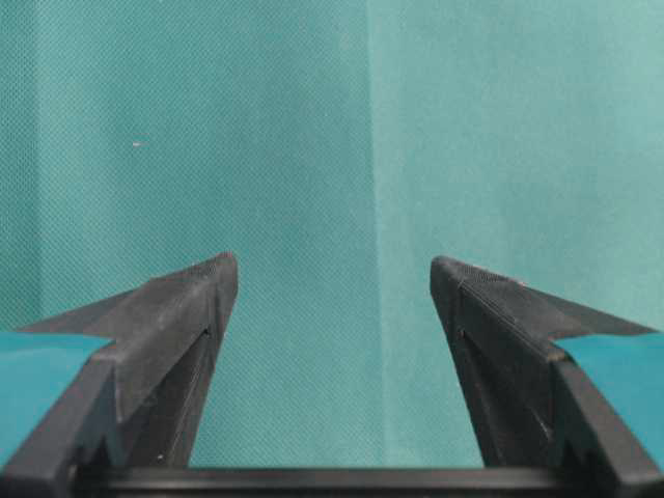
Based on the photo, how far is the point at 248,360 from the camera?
0.235 m

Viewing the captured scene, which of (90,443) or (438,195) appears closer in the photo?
(90,443)

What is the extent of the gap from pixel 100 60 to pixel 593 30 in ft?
0.614

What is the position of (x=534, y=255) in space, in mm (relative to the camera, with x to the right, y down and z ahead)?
(80, 4, 246)

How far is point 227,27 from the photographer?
0.799 feet

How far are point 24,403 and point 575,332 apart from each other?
83 millimetres

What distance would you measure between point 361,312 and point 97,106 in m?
0.121

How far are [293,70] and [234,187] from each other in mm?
49

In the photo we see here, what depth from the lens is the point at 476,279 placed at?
5.53 inches

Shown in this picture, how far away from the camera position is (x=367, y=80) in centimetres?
24.6

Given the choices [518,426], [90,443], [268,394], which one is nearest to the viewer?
[90,443]

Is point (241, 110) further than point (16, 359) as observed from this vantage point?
Yes

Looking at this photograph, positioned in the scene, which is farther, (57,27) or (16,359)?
(57,27)

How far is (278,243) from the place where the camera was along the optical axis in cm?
23.9

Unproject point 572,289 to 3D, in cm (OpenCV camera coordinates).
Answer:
(9.4, 1.7, 24.6)

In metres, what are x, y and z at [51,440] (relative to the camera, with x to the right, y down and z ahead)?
(-0.035, 0.026, 0.087)

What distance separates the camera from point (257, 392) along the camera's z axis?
0.234 metres

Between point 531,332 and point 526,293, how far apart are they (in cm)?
2.3

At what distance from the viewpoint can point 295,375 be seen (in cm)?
23.5

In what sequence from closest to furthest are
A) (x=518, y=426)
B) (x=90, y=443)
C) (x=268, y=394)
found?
(x=90, y=443) < (x=518, y=426) < (x=268, y=394)

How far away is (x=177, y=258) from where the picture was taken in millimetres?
236

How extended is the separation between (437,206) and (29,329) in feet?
0.556

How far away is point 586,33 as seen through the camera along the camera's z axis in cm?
25.4
